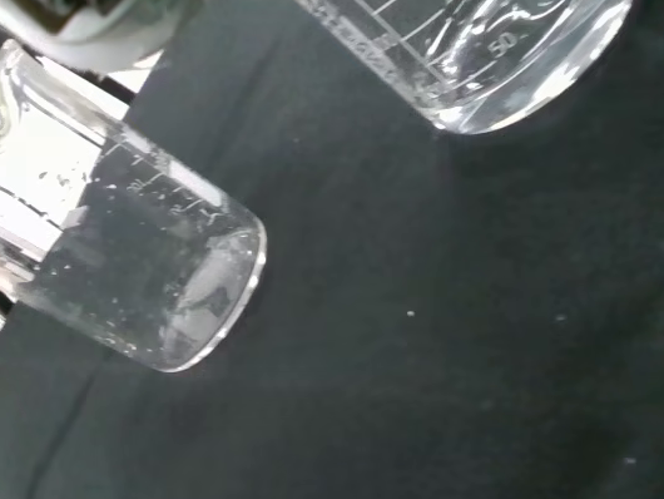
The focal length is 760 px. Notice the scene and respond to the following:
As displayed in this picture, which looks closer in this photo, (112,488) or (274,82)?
(112,488)

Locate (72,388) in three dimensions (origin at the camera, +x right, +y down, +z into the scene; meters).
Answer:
(-0.112, 0.060, 0.331)

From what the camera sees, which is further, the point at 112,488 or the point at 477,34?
the point at 112,488

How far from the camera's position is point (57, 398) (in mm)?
339

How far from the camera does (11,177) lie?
21.0 cm

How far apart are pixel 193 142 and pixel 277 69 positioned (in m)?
0.068

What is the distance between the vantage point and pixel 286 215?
0.859 feet

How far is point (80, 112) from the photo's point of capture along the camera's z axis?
8.83 inches

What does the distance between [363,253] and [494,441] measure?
81 millimetres

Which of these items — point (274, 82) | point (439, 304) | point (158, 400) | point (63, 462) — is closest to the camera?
point (439, 304)

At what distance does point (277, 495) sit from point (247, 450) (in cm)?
2.3

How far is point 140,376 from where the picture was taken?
27.9 cm

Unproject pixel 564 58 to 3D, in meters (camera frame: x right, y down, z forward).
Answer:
(0.053, -0.043, 0.176)

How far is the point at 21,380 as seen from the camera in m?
0.397

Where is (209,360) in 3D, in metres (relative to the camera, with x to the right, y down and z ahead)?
(-0.039, 0.035, 0.244)

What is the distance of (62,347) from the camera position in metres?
0.375

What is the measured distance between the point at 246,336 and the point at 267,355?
0.061 feet

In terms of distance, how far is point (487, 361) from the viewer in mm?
149

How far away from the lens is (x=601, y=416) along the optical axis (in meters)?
0.123

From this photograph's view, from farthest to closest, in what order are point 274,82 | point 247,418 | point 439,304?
point 274,82, point 247,418, point 439,304

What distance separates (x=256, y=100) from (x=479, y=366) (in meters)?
0.238

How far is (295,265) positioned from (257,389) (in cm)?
4.3

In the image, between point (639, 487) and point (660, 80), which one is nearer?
point (639, 487)
